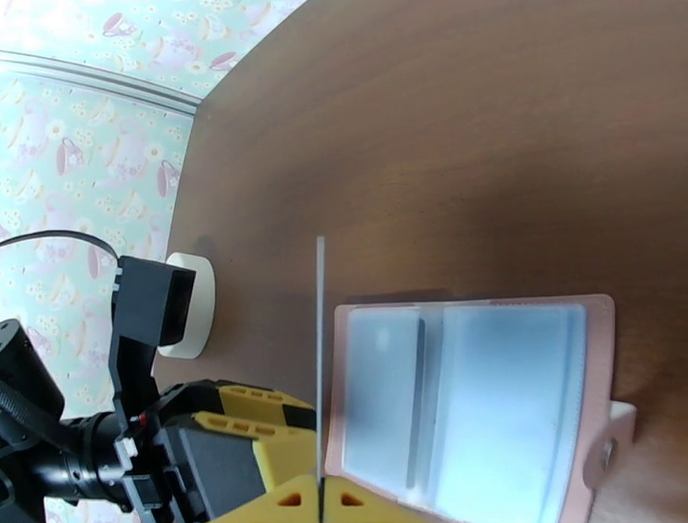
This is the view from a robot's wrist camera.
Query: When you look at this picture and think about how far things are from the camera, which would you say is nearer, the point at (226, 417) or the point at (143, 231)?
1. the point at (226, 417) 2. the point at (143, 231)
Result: 1.
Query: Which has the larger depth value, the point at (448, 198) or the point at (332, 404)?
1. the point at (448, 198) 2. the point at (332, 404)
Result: 2.
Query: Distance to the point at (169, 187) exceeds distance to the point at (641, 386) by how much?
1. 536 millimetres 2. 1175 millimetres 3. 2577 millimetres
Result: 1.
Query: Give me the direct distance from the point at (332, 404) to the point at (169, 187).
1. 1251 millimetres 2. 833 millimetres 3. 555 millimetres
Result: 3.
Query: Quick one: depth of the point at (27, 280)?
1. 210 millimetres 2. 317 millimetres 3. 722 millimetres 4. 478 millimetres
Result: 4.
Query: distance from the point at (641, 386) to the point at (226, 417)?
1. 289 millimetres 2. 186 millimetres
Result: 2.
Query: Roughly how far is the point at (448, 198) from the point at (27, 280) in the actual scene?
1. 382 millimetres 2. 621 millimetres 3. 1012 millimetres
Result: 2.
